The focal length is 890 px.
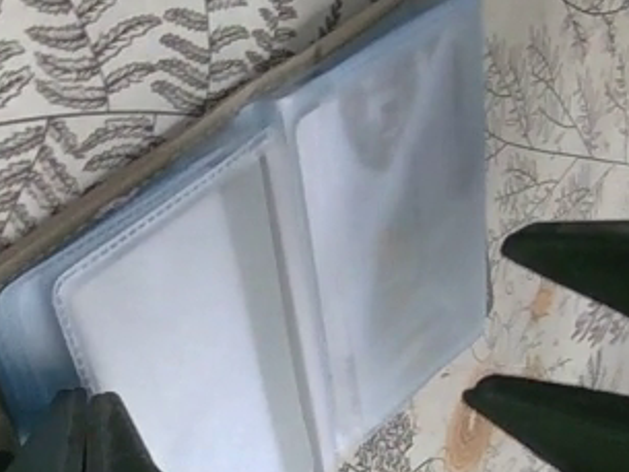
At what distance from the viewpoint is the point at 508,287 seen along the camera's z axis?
0.31 meters

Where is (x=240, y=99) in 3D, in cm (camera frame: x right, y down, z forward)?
(-1.5, -2.6, 17.1)

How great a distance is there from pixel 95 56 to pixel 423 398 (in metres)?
0.17

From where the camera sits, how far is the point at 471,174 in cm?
23.8

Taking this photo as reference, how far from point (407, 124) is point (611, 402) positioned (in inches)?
2.80

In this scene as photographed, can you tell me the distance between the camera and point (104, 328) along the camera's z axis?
14.7cm

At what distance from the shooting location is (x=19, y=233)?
13.5cm

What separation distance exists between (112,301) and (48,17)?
4.8 centimetres

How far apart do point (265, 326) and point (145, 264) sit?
40mm

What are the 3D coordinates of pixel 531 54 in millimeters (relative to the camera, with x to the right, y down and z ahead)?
(60, -52, 281)

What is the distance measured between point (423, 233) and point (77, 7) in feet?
0.38

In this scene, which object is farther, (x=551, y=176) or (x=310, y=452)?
(x=551, y=176)

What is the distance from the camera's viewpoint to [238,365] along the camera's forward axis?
180 mm

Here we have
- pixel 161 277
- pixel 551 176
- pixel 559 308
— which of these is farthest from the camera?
pixel 559 308

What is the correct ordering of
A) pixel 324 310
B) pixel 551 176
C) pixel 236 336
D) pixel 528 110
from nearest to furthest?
1. pixel 236 336
2. pixel 324 310
3. pixel 528 110
4. pixel 551 176

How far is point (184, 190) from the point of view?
0.515 ft

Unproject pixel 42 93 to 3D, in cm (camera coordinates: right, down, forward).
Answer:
(-4.2, -2.2, 13.3)

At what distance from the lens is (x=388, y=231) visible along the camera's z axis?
0.701 ft

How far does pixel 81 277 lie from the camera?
141 millimetres

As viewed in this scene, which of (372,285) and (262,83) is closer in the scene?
(262,83)

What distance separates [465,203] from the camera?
23.9 centimetres

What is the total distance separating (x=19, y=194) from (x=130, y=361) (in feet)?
0.13

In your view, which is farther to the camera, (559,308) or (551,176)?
(559,308)
